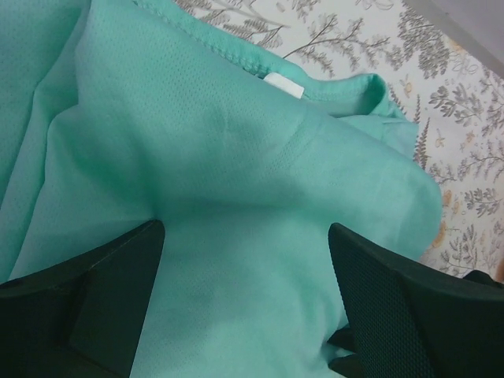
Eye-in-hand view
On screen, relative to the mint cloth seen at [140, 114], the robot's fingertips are lower.
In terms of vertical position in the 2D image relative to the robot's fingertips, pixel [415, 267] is further down.
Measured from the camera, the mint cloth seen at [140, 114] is 11.8 cm away.
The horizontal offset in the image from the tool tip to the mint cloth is 3.9 cm left.
